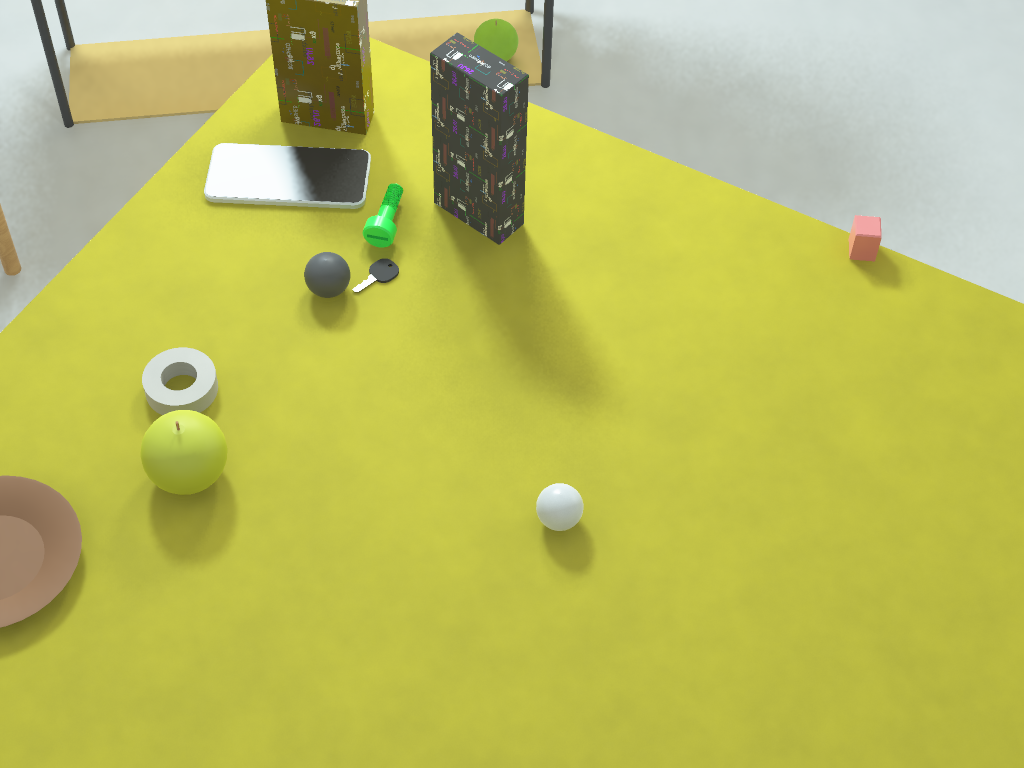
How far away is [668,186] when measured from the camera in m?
1.662

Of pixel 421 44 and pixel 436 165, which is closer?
pixel 436 165

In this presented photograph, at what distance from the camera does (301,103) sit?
167.9 cm

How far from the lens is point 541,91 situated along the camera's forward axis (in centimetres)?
305.8

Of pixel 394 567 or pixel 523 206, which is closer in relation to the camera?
pixel 394 567

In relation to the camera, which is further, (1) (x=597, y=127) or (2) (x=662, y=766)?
(1) (x=597, y=127)

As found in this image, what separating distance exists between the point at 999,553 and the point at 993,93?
6.091ft

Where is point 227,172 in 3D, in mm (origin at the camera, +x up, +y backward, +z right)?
(208, -1652, -280)

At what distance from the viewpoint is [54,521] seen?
4.599ft

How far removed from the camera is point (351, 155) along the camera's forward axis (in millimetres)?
1669

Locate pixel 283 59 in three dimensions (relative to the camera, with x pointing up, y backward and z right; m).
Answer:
(0.317, -1.636, -0.223)

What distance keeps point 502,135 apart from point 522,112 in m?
0.029

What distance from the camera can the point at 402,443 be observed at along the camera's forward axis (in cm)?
146.9

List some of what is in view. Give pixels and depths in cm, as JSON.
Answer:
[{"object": "box", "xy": [479, 137], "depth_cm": 151.8}, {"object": "ball", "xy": [559, 507], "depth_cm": 138.9}]

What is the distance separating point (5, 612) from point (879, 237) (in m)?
0.851

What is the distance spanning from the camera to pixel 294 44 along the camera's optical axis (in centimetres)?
161.8

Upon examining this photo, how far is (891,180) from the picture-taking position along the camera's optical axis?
293.7 cm

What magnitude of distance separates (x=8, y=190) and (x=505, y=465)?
5.632ft
